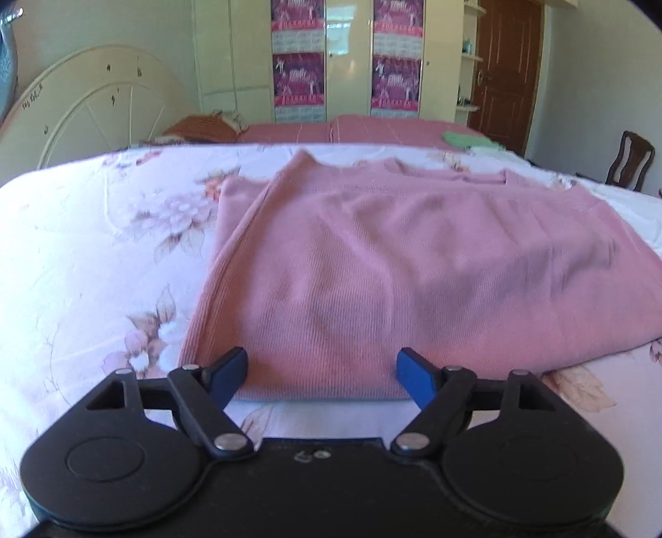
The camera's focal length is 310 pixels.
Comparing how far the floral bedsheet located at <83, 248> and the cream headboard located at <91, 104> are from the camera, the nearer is the floral bedsheet.
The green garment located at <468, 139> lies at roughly 1.39 m from the camera.
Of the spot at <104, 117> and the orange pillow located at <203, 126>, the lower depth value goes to the spot at <104, 117>.
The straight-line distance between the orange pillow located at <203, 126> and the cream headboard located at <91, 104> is 0.65 m.
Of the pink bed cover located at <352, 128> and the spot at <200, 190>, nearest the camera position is the spot at <200, 190>.
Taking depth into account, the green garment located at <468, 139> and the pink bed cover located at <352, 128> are 0.63 m apart.
